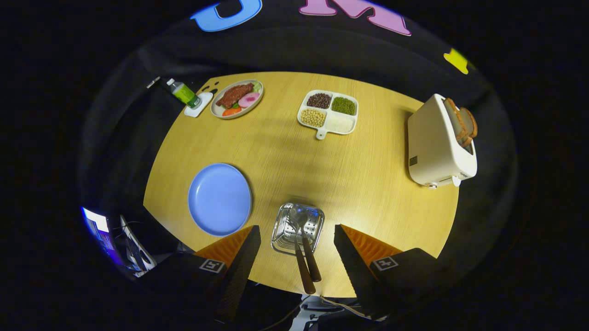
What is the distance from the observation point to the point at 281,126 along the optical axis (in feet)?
1.308

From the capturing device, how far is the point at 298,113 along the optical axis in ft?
1.265

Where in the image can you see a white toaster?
(437, 147)

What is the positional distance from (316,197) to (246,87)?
0.481m

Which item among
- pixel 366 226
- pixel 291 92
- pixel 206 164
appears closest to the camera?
pixel 366 226

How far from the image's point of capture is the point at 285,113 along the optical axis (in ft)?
1.352

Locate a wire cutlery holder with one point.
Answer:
(297, 228)

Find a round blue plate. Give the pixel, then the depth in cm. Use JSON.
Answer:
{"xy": [220, 198], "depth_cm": 35.2}

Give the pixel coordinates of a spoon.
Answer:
(307, 245)

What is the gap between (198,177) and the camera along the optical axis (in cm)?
35.3

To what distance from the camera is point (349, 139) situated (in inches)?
14.15

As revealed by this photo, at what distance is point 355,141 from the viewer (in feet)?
1.166

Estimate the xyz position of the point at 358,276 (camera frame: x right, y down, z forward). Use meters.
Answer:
(0.041, 0.082, 0.072)

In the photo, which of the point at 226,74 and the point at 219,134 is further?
the point at 226,74

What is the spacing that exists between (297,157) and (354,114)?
0.210 m

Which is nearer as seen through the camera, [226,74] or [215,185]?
[215,185]

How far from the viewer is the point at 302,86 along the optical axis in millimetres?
445

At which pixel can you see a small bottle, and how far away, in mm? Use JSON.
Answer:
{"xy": [184, 93], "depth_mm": 378}

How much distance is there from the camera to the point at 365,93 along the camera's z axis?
405 millimetres

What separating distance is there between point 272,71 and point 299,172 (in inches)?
22.17

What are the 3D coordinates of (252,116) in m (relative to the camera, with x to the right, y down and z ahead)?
(-0.141, -0.197, 0.425)

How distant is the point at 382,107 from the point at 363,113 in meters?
0.082

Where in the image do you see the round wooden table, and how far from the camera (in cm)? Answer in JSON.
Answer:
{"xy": [367, 183], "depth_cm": 32.0}
